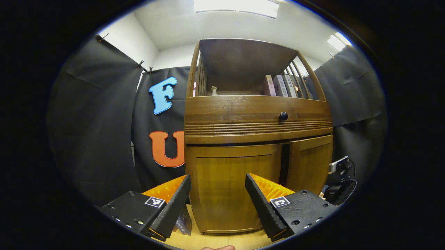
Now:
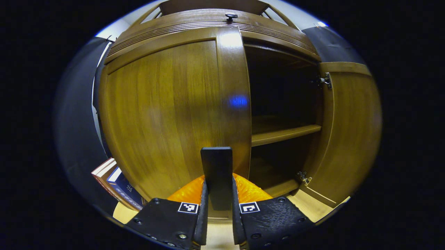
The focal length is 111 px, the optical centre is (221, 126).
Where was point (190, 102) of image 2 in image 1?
hidden
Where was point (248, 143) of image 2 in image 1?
hidden
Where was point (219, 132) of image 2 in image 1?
hidden
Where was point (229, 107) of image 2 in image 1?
hidden
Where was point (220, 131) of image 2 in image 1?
hidden
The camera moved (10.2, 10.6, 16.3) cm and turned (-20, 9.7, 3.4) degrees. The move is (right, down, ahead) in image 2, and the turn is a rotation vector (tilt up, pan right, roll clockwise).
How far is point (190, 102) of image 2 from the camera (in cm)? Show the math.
In image 1: hidden, so can't triangulate
Depth ≈ 11.7 cm
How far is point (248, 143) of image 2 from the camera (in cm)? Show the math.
In image 1: hidden, so can't triangulate
Depth ≈ 13.8 cm
